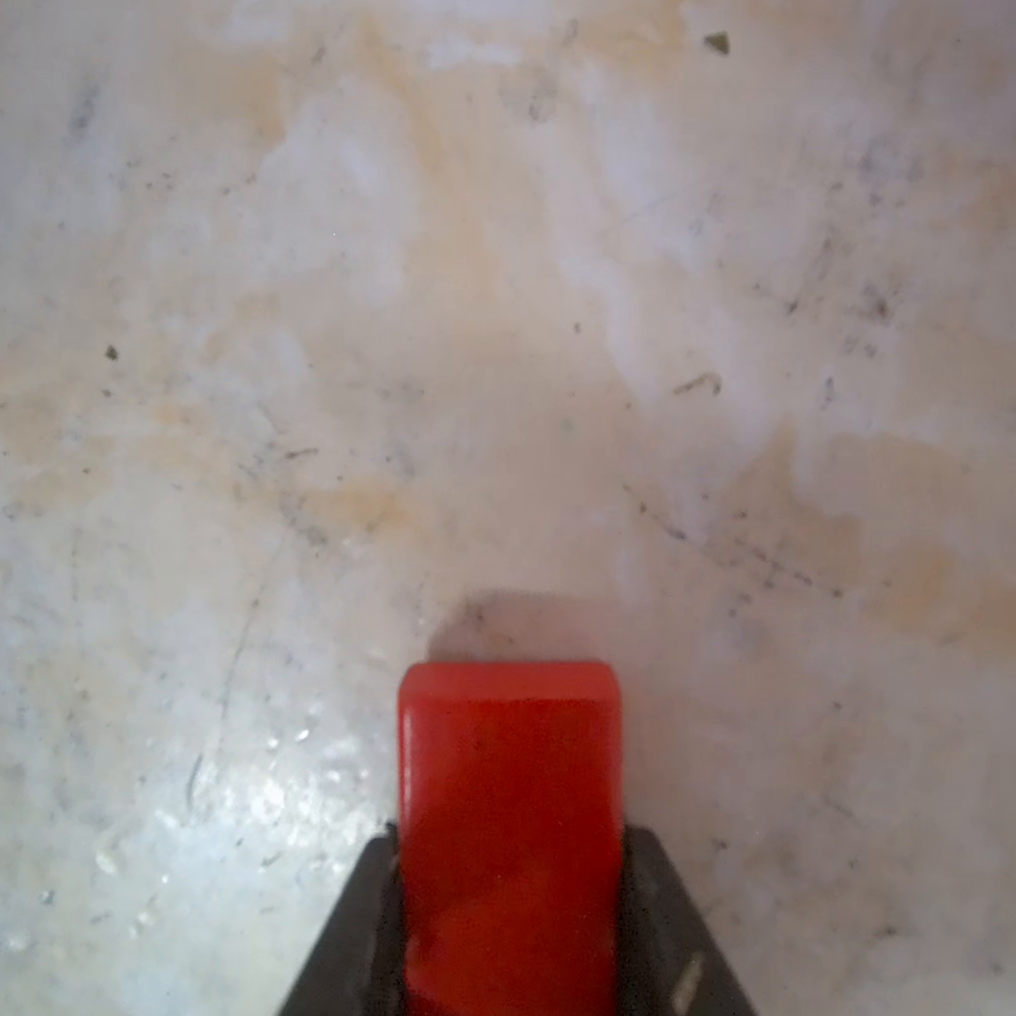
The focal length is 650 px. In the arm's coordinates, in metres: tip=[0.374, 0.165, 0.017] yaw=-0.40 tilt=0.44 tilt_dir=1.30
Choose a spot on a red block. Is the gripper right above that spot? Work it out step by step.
Red block: at (510, 752)
Going straight down, the gripper lands at: (504, 892)
Offset right in the picture: about 0.001 m
Offset up in the picture: about 0.023 m
Picture right, in the arm's axes = (cos(yaw), sin(yaw)) = (cos(-0.40), sin(-0.40)) = (0.921, -0.389)
Picture up, in the arm's axes = (-sin(yaw), cos(yaw)) = (0.389, 0.921)
Move = offset right * picture right + offset up * picture up = 0.001 * (0.921, -0.389) + 0.023 * (0.389, 0.921) = (0.010, 0.021) m
New position = tip + move = (0.374, 0.165) + (0.010, 0.021) = (0.384, 0.186) m
Length of the move = sqrt(0.010^2 + 0.021^2) = 0.023 m
Lined up (within 0.02 m)? 0.023 >= 0.02, so no
